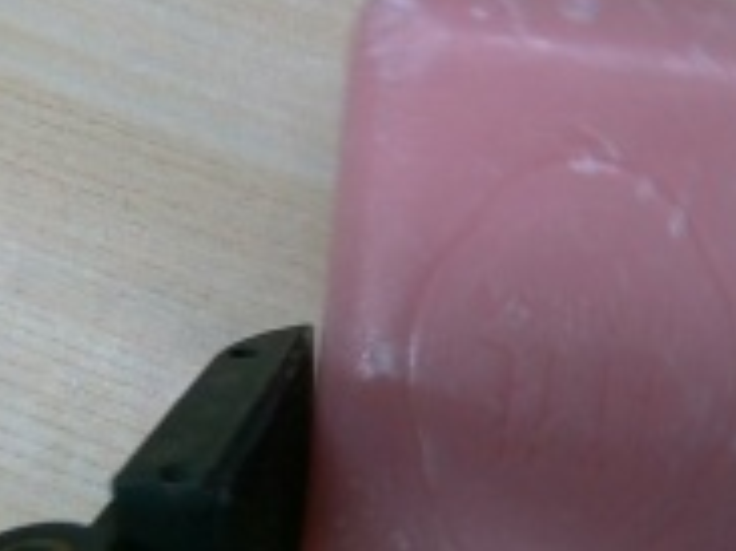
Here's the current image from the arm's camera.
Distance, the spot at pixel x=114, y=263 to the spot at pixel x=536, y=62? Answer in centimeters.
7.1 centimeters
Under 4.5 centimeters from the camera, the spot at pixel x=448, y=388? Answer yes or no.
No
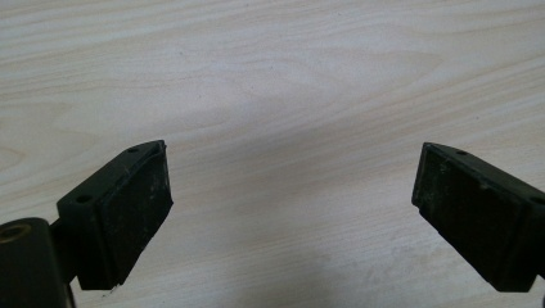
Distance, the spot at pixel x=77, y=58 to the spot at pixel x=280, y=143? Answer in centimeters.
12.5 centimeters
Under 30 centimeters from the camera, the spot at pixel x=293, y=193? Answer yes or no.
Yes
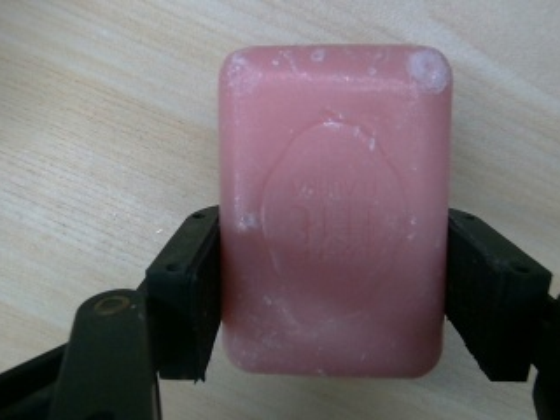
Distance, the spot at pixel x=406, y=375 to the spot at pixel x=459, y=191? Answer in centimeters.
5.5 centimeters
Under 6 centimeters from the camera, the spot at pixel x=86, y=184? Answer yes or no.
No
